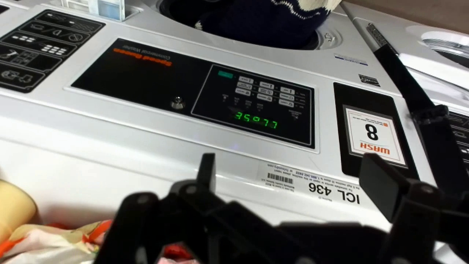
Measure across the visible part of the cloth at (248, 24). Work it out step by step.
Real size ≈ 38.4 cm
Edges: (195, 24), (321, 24)
Size in the image = 321 - 195 = 126 px
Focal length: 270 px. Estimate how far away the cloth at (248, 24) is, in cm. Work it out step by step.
Depth = focal length * real size / size in the image = 270 * 38.4 / 126 = 82.3 cm
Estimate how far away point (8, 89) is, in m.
0.341
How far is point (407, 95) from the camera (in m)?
0.496
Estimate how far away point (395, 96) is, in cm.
48.6
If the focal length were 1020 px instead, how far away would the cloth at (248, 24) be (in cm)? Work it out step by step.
Depth = focal length * real size / size in the image = 1020 * 38.4 / 126 = 310.9 cm
